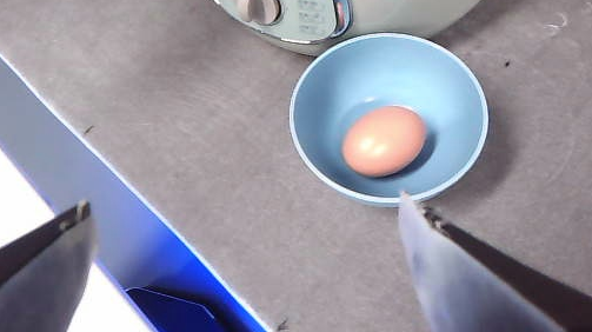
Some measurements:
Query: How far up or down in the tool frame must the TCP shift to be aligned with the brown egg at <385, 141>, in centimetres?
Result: Shift 7 centimetres down.
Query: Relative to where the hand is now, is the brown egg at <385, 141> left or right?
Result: Going by the photo, right.
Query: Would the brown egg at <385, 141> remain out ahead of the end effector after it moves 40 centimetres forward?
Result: no
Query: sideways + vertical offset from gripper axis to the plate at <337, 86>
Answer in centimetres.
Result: Shift 6 centimetres right and 4 centimetres down.
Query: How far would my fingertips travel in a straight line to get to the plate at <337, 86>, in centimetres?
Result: 25 centimetres in a straight line.
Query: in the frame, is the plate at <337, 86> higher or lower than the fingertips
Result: The plate at <337, 86> is higher in the frame.
